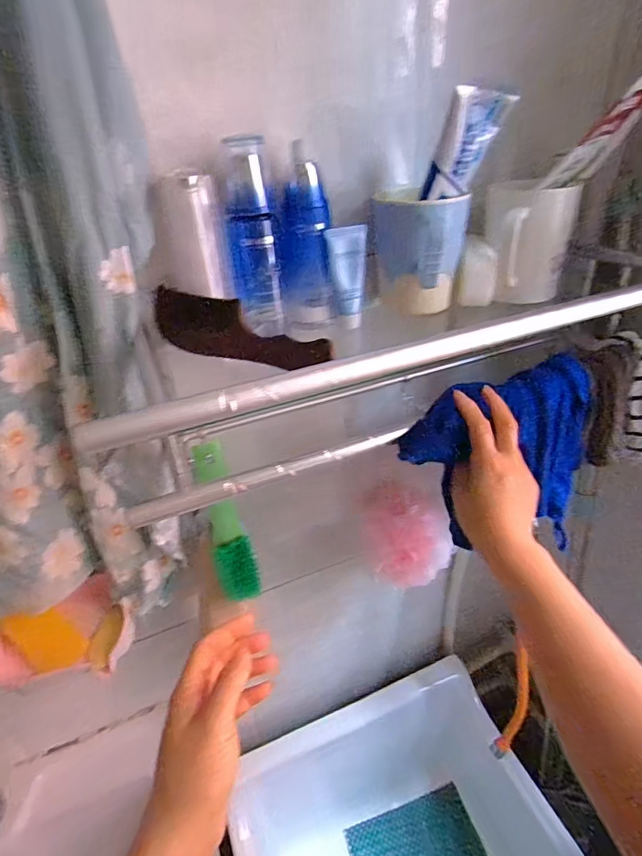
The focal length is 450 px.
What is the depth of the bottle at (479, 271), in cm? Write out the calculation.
Edge pixels: (480, 237), (472, 307)
Actual size ≈ 7.0 cm
Apparent size = √((480 - 472)² + (307 - 237)²) = 70 px
Depth = focal length × actual size / apparent size = 450 × 7.0 / 70 = 45.0 cm
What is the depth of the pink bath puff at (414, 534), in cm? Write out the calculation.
Edge pixels: (403, 484), (403, 587)
Actual size ≈ 13.3 cm
Apparent size = 587 - 484 = 103 px
Depth = focal length × actual size / apparent size = 450 × 13.3 / 103 = 58.1 cm
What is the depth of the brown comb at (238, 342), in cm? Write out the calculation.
Edge pixels: (153, 315), (333, 349)
Actual size ≈ 15.1 cm
Apparent size = √((333 - 153)² + (349 - 315)²) = 183 px
Depth = focal length × actual size / apparent size = 450 × 15.1 / 183 = 37.1 cm
